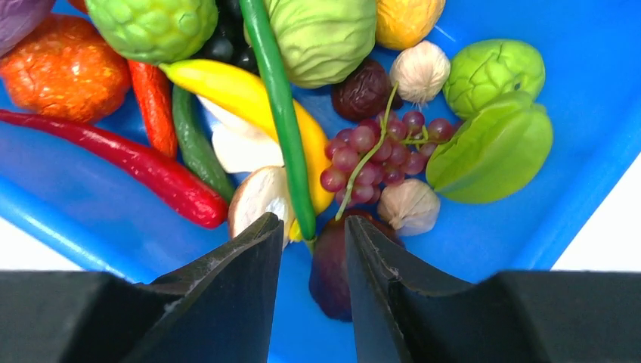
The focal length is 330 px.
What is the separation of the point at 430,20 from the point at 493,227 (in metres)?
0.155

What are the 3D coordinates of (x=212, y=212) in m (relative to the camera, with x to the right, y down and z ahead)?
(-0.077, 0.024, 0.237)

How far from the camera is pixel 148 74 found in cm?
24.8

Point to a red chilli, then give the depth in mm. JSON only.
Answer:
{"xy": [140, 168], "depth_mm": 241}

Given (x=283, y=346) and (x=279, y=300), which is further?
(x=279, y=300)

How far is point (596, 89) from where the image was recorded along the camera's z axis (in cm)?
19.7

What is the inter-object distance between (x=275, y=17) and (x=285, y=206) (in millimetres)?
136

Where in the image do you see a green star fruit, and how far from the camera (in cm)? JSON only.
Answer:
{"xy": [493, 151], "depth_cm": 20.2}

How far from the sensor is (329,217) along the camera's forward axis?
0.279m

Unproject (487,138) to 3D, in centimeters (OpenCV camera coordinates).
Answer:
(10.6, -2.6, 20.2)

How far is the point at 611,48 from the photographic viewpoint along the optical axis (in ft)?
0.640

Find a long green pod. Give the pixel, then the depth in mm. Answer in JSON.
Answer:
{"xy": [278, 106], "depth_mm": 210}

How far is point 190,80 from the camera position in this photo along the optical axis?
0.202m

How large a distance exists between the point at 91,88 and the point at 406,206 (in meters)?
0.247

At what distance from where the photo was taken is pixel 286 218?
26.5 centimetres

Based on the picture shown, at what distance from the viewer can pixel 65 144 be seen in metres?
0.234

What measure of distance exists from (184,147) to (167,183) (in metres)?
0.035

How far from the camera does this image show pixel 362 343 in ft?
0.330

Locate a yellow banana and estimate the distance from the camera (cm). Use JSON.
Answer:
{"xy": [230, 87], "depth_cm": 20.7}

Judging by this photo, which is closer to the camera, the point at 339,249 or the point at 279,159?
the point at 339,249

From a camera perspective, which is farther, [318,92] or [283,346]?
[318,92]
